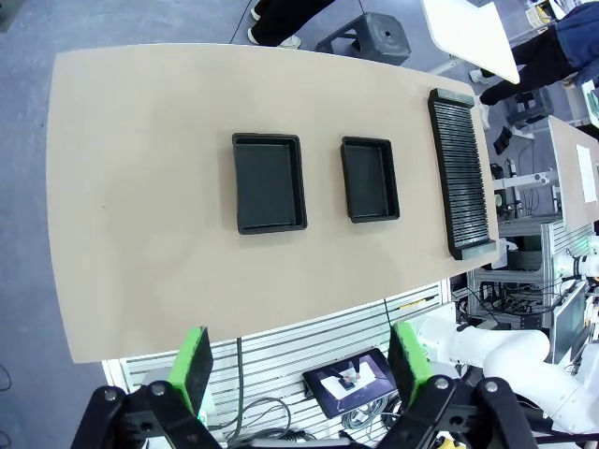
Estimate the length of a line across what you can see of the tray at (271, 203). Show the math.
True size ≈ 12.8 cm
Opposite edges: (237, 184), (301, 180)
Apparent size = √((301 − 237)² + (184 − 180)²) = 64 px
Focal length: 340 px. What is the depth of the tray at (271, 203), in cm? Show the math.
Depth = focal length × true size ÷ apparent size = 340 × 12.8 ÷ 64 = 68.0 cm
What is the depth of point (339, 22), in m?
1.817
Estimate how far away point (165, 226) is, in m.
0.572
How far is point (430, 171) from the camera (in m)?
0.855
